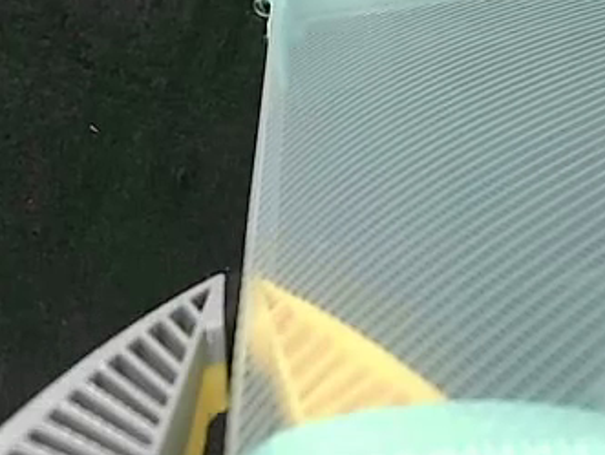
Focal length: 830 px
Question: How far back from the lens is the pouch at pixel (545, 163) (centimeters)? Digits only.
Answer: 20.3

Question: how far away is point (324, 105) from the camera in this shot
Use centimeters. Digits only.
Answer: 21.3

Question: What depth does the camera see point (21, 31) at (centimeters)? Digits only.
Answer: 21.6

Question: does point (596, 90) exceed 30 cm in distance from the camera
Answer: No

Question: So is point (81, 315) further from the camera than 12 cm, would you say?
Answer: Yes

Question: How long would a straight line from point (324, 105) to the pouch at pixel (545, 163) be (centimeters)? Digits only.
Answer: 5.7

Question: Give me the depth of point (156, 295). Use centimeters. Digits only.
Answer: 22.0

